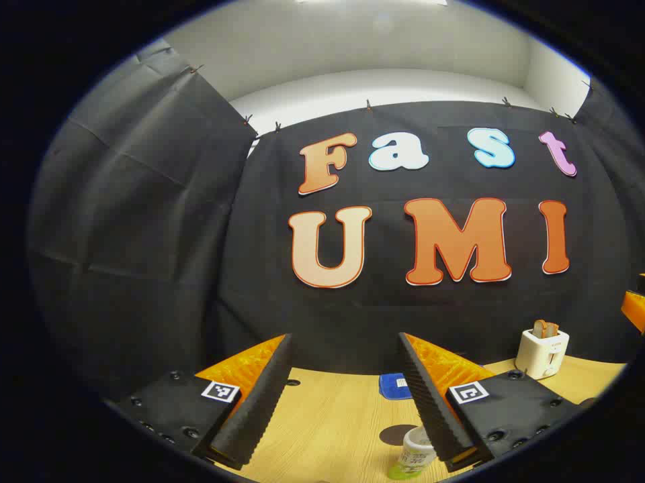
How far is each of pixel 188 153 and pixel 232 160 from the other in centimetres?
27.9

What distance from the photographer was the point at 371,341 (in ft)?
1.876

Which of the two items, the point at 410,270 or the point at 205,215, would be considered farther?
the point at 205,215

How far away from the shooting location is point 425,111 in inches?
27.99

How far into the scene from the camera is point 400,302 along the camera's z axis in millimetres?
563

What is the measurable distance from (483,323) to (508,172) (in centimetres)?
59.7

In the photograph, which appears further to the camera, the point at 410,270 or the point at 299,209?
the point at 299,209

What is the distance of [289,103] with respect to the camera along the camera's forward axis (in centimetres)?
122.3

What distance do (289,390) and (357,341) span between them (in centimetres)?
28.7

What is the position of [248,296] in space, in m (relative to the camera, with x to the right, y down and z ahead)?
(-0.283, 0.233, 0.742)

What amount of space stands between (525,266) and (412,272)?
38.8 cm

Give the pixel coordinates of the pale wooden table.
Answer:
[332,429]

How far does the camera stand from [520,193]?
46.4cm

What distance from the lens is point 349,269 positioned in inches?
25.20

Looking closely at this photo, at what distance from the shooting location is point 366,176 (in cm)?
72.1

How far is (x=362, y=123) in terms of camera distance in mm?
821

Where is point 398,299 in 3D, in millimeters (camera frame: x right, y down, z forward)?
(216, 192, 567)
